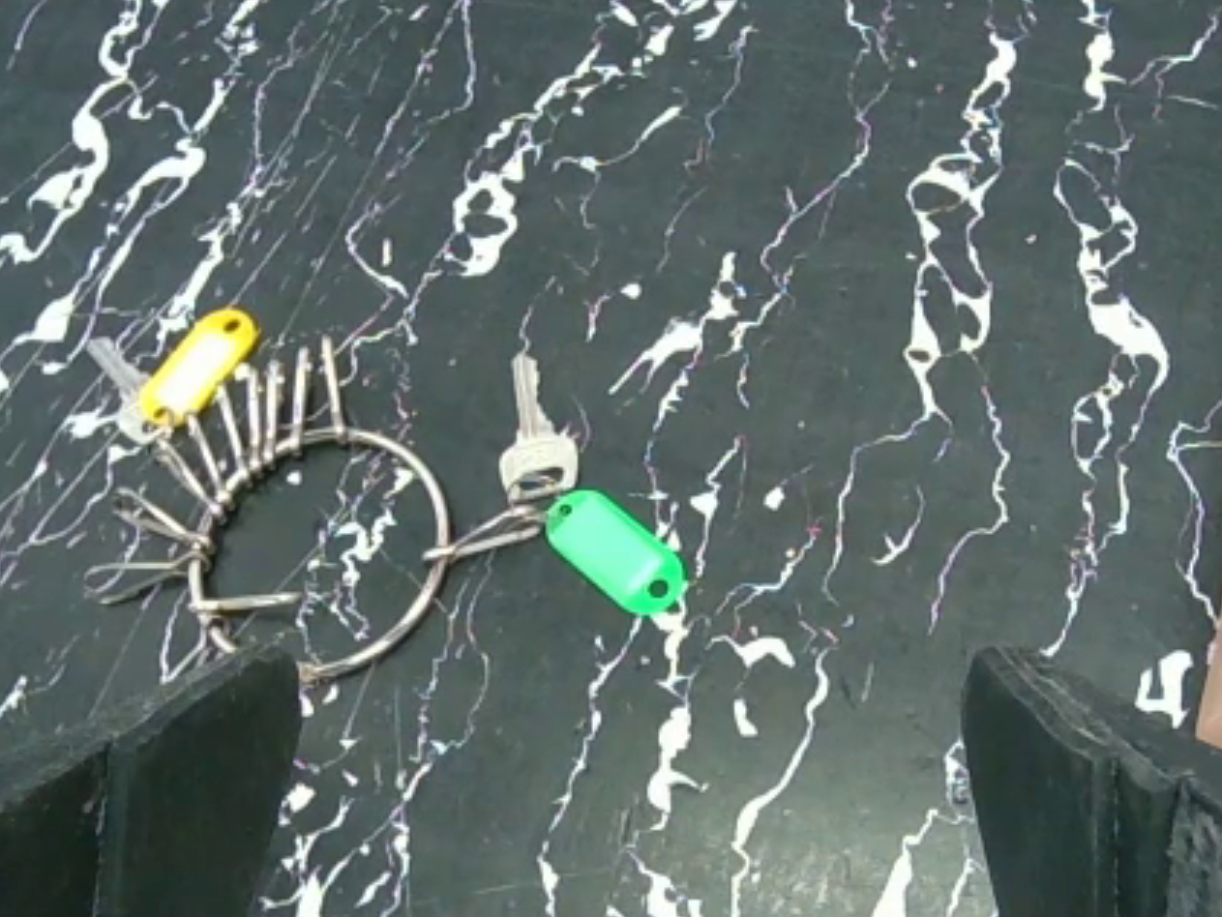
Judging from the image, the green key at column 593, row 532 is about 4.9 centimeters long.
The real-world width of the green key at column 593, row 532 is close to 2.2 centimeters.
The green key at column 593, row 532 and the yellow-headed key at column 219, row 343 are 15.3 centimeters apart.
The green key at column 593, row 532 lies at roughly 34.3 centimeters from the camera.
